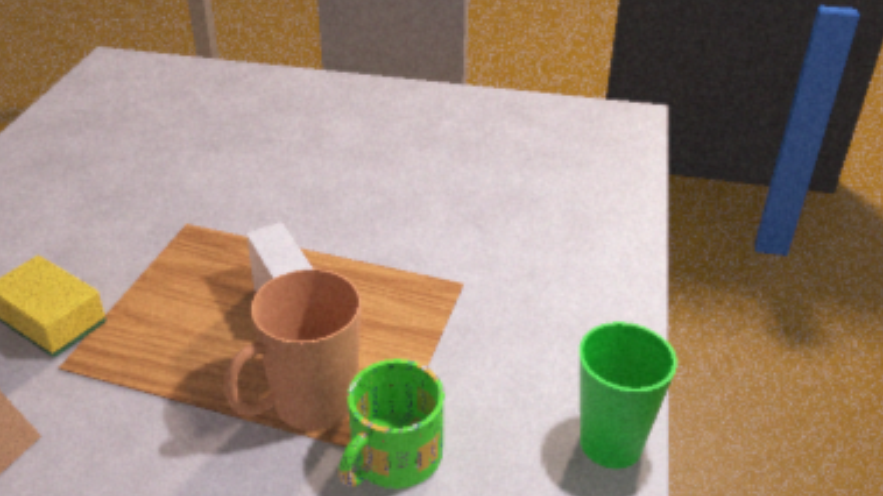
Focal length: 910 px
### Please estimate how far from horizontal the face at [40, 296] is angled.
0°

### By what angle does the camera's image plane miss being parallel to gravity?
39°

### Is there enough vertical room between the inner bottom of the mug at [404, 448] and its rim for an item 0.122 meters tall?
no

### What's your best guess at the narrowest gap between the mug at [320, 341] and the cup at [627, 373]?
0.176 meters

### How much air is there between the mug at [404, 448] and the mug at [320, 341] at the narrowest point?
0.013 meters

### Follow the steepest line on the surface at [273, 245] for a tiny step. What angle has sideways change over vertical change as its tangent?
89°

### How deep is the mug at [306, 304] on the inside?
0.109 meters

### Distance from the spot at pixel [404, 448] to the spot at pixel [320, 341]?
0.104 meters

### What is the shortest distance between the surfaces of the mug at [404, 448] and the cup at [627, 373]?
0.107 meters

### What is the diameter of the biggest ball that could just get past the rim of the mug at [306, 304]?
0.085 meters

